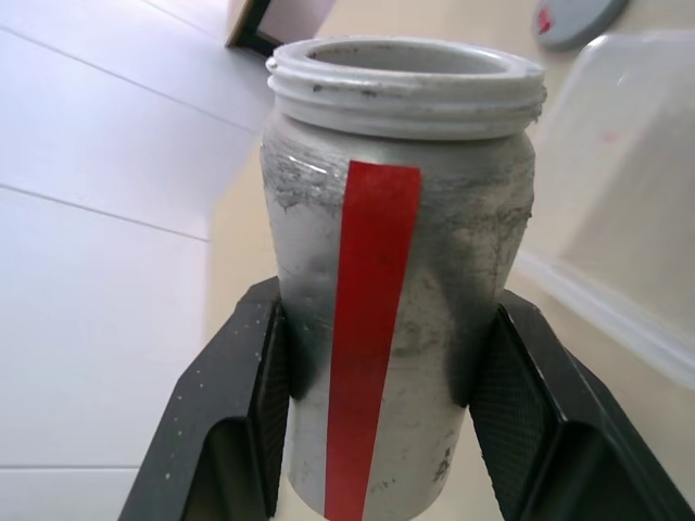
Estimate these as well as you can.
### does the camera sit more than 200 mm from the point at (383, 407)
no

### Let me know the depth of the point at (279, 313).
78 mm

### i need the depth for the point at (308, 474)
91 mm

